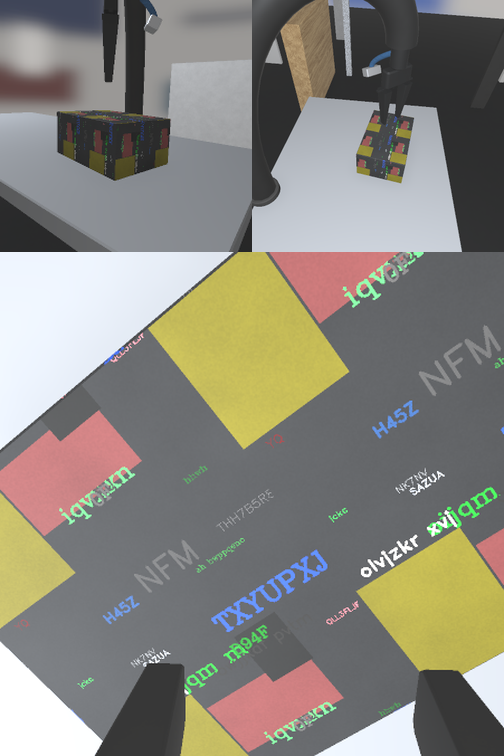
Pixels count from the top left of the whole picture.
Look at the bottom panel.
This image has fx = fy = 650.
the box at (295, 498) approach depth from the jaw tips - 7.1 centimeters
